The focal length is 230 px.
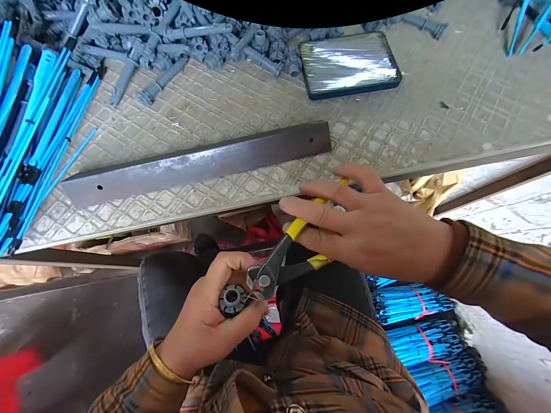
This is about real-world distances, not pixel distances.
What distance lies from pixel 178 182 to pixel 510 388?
120.5 cm

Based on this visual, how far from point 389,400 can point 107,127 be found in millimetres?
488

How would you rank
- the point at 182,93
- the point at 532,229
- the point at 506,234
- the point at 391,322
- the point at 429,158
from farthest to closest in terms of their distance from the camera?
the point at 391,322, the point at 506,234, the point at 532,229, the point at 182,93, the point at 429,158

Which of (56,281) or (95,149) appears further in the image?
(56,281)

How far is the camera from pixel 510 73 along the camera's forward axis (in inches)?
12.84

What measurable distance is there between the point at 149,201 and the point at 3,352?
124.0 centimetres

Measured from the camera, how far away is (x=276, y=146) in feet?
0.947

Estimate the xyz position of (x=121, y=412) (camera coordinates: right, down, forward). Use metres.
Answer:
(-0.139, 0.186, 0.210)

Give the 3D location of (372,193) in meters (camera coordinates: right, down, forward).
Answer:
(0.090, -0.012, 0.216)

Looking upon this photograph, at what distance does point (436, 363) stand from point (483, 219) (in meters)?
0.531

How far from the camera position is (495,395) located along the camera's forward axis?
0.828 metres

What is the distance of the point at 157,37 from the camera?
31.3 centimetres

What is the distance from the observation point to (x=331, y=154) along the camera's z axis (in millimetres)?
300

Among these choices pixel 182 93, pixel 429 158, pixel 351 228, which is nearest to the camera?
pixel 351 228

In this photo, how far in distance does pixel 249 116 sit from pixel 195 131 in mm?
75

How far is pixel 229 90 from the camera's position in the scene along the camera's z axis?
1.081 feet

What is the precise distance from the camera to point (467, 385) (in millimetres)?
811

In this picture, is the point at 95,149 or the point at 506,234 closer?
the point at 95,149

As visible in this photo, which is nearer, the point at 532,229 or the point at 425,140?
the point at 425,140

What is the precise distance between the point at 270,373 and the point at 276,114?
1.130 feet

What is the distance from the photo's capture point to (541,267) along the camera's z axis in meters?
0.174

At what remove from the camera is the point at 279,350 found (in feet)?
1.113

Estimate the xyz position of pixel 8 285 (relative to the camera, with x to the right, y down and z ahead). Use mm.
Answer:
(-1000, 296, 874)
